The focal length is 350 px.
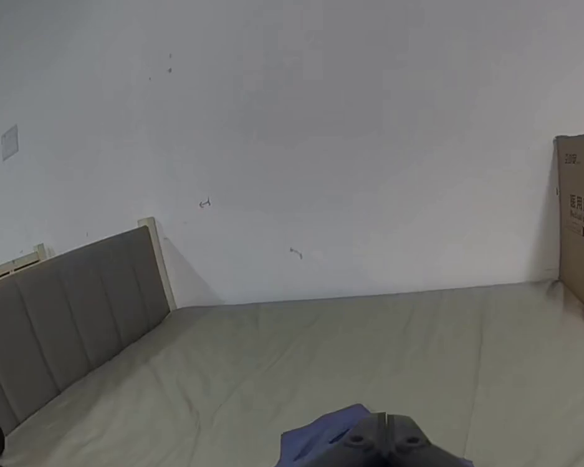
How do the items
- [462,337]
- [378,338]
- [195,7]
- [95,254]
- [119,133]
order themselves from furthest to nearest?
[119,133] > [195,7] > [95,254] > [378,338] > [462,337]

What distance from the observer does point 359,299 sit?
1135 mm

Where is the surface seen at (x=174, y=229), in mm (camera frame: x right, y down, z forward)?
(-472, -21, 1398)

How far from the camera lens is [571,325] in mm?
659

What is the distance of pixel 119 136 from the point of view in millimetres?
1408

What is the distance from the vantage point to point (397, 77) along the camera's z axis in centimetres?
103.6

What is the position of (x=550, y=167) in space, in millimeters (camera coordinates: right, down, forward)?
(816, -240, 925)

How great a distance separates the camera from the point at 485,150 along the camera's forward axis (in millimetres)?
991

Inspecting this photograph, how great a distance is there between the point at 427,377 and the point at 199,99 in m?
1.186

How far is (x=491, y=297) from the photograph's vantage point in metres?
0.934

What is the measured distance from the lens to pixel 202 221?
1.350 metres

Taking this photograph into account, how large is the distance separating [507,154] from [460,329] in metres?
0.597

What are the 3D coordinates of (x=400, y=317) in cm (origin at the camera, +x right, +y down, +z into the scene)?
(29.9, 23.4, 93.7)

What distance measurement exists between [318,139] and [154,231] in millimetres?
758

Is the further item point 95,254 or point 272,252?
point 272,252

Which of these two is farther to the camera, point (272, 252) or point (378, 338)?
point (272, 252)

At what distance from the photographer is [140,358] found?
984 mm

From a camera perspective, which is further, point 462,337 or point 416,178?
point 416,178

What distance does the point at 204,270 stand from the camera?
1.391 metres

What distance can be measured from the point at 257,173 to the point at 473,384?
958 millimetres

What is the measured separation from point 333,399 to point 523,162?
0.924m

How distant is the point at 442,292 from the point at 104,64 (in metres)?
1.682

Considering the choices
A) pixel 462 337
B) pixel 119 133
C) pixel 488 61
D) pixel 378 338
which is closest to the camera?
pixel 462 337
